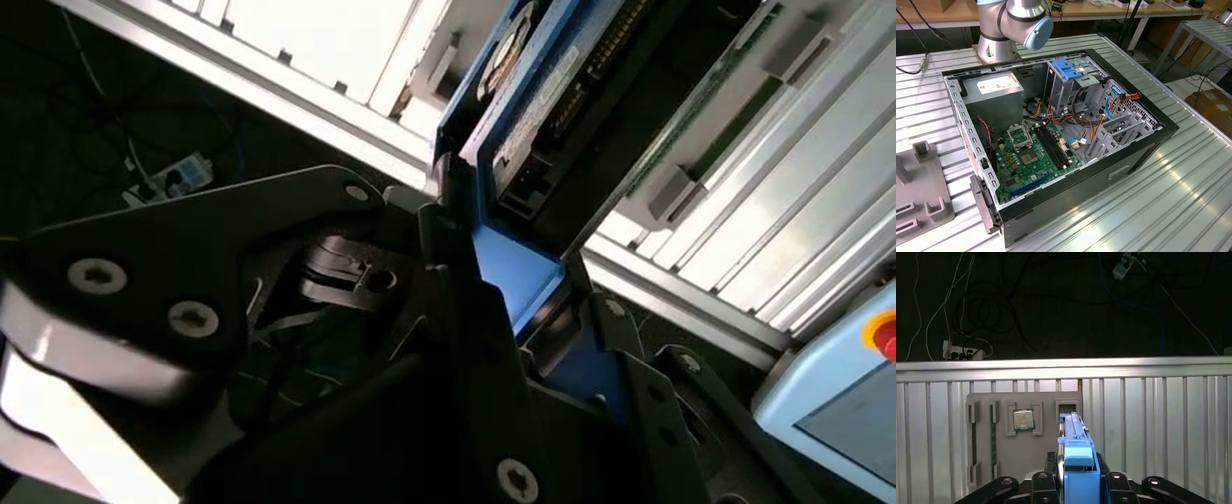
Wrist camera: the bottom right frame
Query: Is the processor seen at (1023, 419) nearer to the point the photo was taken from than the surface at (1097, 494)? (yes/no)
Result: No.
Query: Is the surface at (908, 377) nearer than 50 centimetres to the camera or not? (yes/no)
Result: Yes.
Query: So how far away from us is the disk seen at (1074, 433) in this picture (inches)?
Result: About 6.6 inches from the camera.
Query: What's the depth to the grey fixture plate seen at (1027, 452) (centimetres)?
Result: Close to 37.6 centimetres.
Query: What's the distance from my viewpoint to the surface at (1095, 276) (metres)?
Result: 1.211 metres from the camera.
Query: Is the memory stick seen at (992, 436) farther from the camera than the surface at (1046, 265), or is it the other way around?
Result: I think the surface at (1046, 265).
